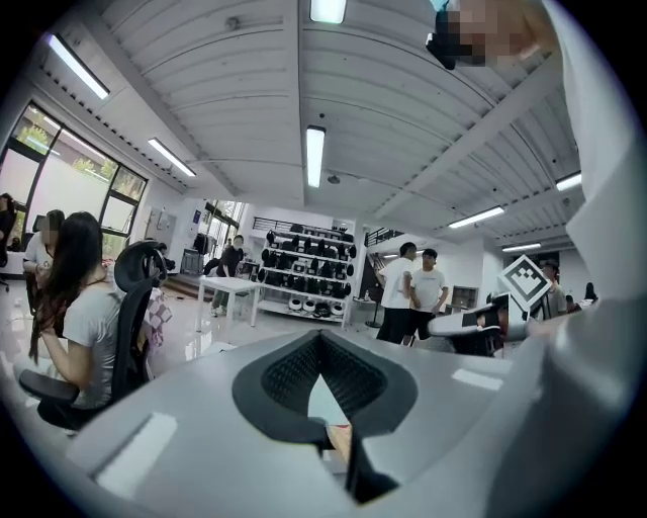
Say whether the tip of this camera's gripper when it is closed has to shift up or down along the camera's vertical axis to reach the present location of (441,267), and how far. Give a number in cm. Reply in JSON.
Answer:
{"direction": "down", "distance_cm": 33.8}

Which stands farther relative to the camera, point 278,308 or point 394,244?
point 394,244

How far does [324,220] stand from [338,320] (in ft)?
11.349

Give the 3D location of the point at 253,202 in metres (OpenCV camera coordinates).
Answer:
(-1.845, -1.456, 3.774)

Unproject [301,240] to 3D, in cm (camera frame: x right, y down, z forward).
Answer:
(-44.7, -37.0, 334.8)

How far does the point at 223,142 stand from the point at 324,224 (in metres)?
3.945

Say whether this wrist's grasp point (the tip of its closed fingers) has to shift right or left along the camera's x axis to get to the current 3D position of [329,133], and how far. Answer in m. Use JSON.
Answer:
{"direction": "right", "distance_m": 0.086}

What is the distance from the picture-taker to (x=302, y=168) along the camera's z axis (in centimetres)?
229.9

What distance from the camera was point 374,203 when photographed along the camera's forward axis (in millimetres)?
3431

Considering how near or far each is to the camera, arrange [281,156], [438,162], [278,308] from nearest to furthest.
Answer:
[438,162] → [281,156] → [278,308]

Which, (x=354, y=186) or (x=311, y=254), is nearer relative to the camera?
(x=354, y=186)

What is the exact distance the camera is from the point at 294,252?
10.733 ft

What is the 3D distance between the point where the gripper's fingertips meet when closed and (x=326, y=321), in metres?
3.694

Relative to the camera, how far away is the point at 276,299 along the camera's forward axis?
3.662 meters

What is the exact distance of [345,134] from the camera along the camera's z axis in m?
1.658

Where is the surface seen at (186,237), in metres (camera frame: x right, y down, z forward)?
(-4.363, -0.635, 3.948)

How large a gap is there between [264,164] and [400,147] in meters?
2.304

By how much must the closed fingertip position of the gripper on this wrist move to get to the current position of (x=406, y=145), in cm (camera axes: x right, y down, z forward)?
(112.2, -154.1, 149.4)

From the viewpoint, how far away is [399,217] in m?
3.874

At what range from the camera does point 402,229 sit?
409.4cm

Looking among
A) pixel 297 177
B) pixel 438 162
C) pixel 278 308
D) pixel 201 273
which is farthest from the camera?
pixel 201 273

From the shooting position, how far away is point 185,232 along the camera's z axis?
3.868m

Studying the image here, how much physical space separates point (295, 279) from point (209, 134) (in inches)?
122.09

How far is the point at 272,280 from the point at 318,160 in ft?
8.131

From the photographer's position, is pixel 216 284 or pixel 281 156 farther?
pixel 281 156

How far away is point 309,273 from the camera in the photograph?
330.8 cm

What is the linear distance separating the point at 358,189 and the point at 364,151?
3.613 ft
